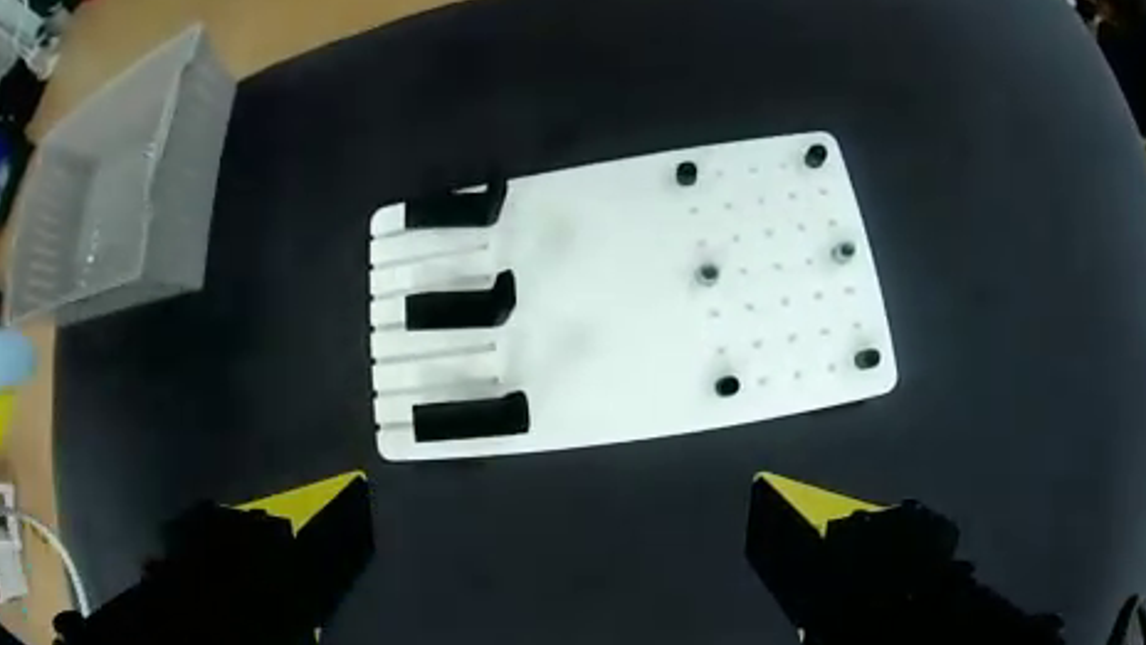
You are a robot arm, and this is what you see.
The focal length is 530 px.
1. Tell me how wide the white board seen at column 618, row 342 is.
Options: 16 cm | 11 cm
16 cm
